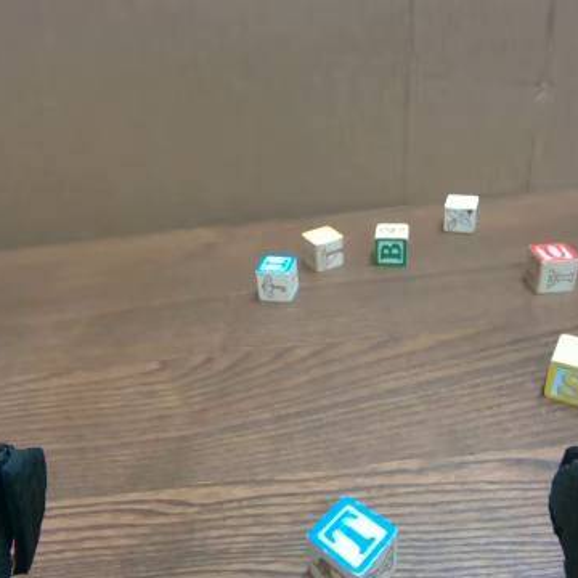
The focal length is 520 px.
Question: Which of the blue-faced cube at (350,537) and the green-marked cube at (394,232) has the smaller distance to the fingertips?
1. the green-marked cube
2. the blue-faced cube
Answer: 2

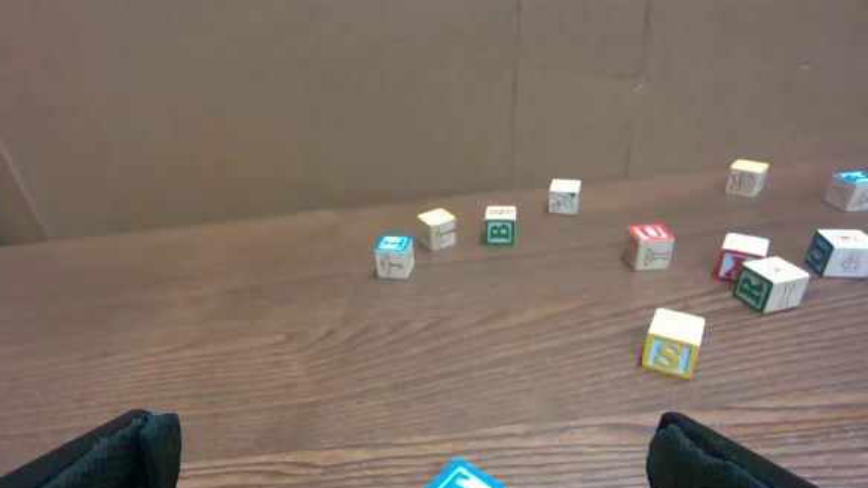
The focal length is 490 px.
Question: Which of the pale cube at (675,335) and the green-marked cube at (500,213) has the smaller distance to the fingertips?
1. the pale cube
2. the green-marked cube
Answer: 1

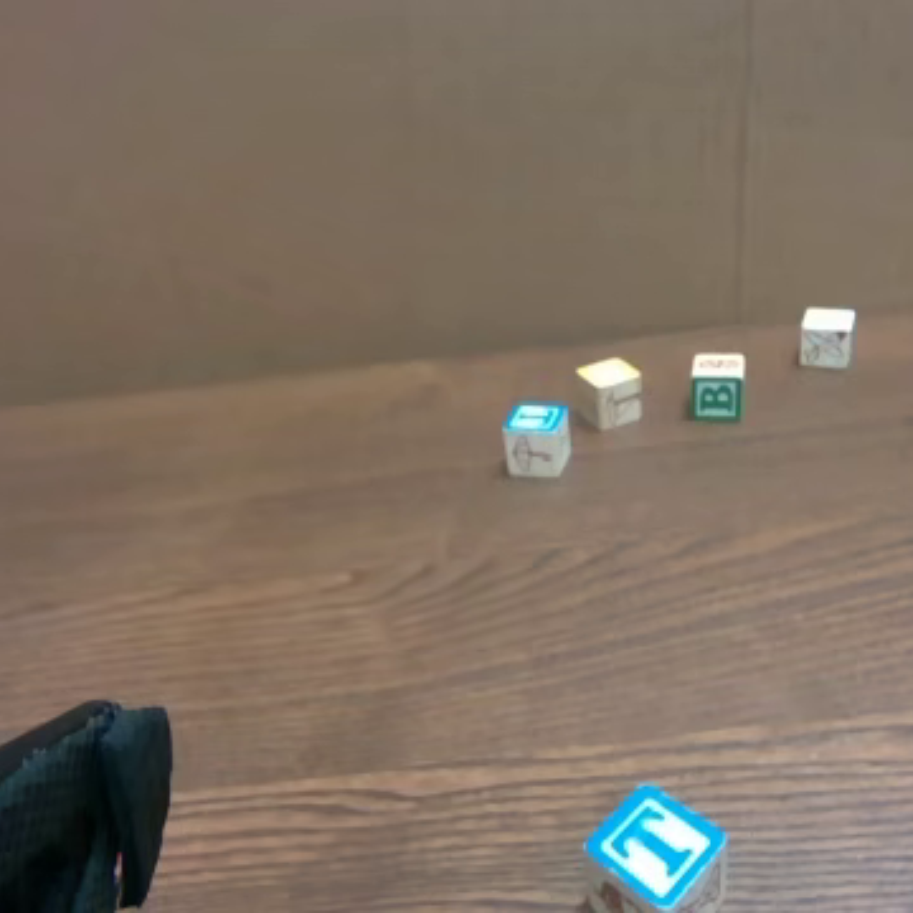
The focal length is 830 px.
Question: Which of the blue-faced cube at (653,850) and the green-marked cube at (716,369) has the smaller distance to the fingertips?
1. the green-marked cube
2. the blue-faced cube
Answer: 2

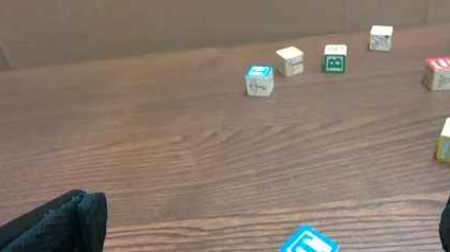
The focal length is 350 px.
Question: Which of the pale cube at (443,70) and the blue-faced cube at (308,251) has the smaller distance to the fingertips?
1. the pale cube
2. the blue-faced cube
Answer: 2

